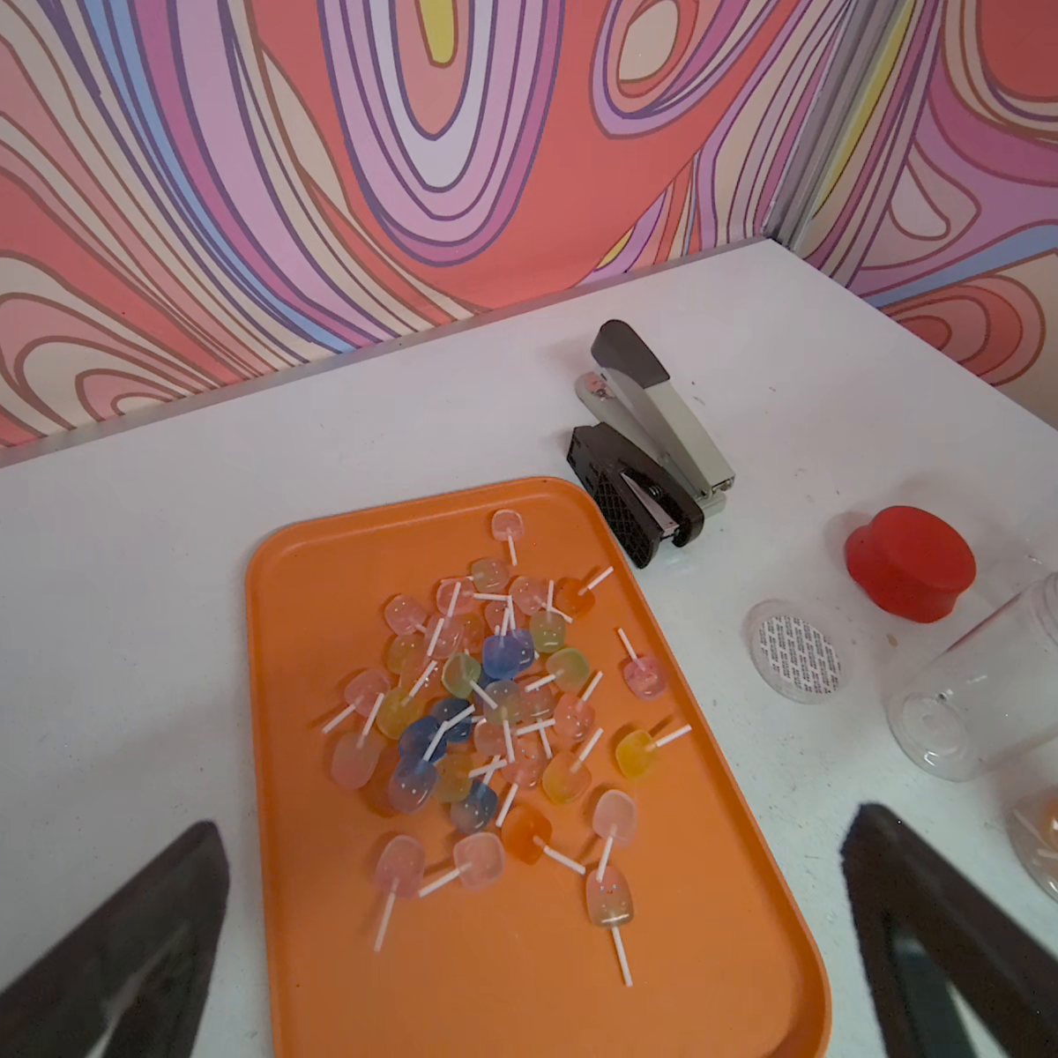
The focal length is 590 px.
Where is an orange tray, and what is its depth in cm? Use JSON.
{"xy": [493, 975], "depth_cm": 24.8}
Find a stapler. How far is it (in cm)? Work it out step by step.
Position in the image: (651, 468)
Opposite edges: (578, 478), (687, 406)
Size in pixels = √((687 - 578)² + (478 - 406)²) = 131 px
Real size ≈ 9.0 cm
Depth = focal length · real size / size in pixels = 590 · 9.0 / 131 = 40.5 cm
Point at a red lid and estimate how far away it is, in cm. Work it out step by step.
Position in the image: (910, 556)
Opposite edges: (873, 601), (948, 525)
Size in pixels = √((948 - 873)² + (601 - 525)²) = 107 px
Real size ≈ 7.2 cm
Depth = focal length · real size / size in pixels = 590 · 7.2 / 107 = 39.7 cm
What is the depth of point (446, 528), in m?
0.385
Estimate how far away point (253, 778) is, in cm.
28.7
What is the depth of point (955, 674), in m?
0.305
